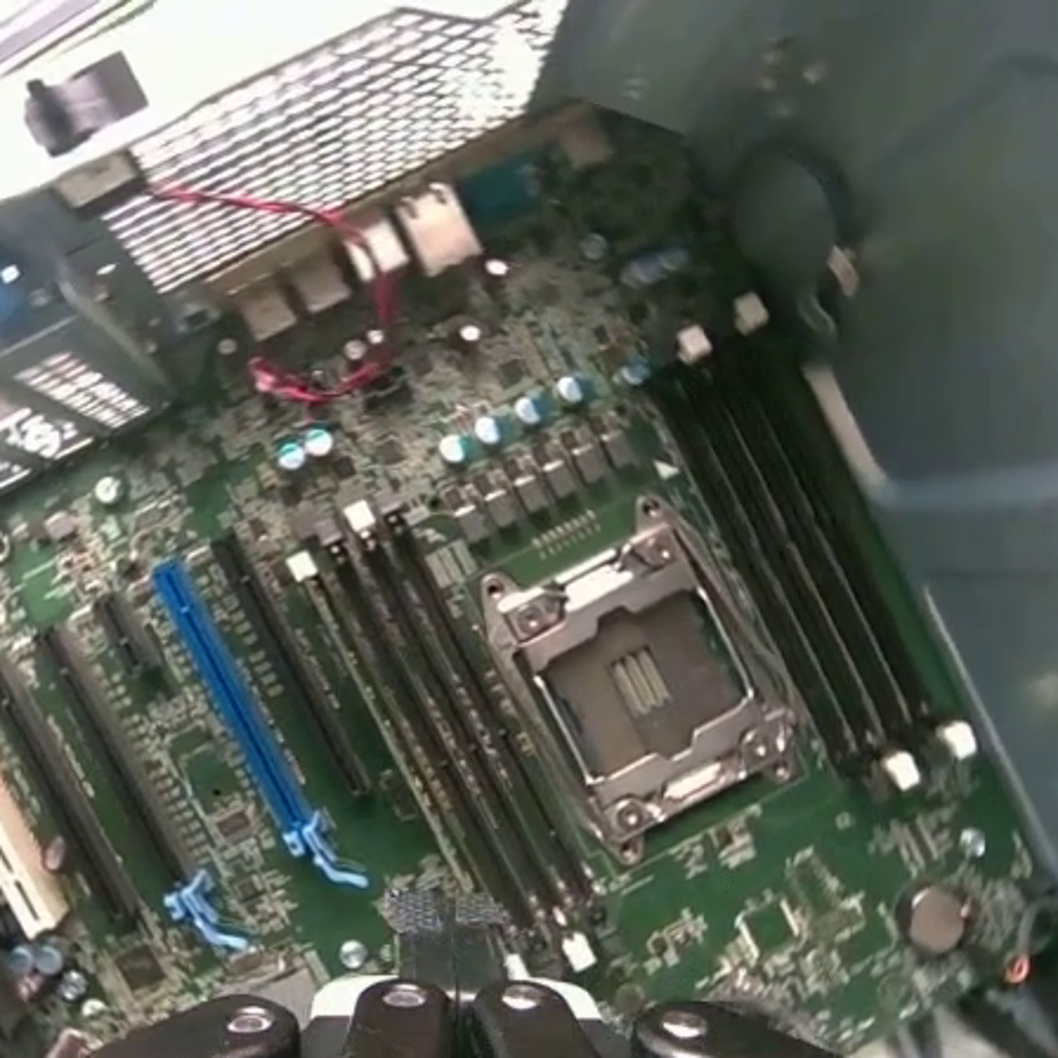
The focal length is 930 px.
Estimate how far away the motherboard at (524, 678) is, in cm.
29.3
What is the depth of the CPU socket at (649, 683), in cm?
29.3
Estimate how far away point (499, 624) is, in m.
0.294
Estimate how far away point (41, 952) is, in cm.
28.4
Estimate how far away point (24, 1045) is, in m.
0.279
